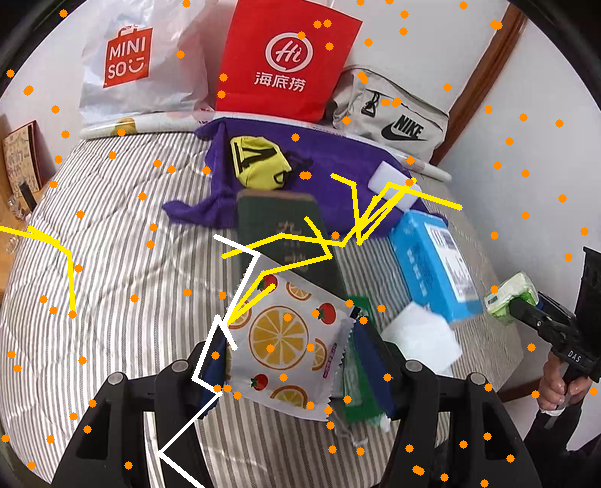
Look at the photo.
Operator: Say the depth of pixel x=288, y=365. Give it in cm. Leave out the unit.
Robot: 9.3
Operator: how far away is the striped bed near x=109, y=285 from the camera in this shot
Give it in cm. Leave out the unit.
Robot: 16.5
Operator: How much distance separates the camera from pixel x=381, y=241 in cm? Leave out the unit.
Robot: 32.0
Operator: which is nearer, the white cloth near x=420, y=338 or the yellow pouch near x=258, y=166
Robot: white cloth
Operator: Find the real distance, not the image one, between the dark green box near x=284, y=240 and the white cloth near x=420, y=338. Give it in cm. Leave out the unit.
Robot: 17.2
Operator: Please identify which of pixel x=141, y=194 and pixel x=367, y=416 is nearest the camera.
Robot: pixel x=367, y=416
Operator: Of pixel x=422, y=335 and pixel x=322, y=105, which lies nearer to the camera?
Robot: pixel x=422, y=335
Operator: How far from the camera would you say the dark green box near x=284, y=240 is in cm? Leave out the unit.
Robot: 18.0
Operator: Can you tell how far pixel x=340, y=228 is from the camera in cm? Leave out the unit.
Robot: 27.7
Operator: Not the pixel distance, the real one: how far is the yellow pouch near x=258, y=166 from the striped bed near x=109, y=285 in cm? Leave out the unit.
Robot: 21.3
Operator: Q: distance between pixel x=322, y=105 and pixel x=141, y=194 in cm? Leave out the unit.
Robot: 38.7
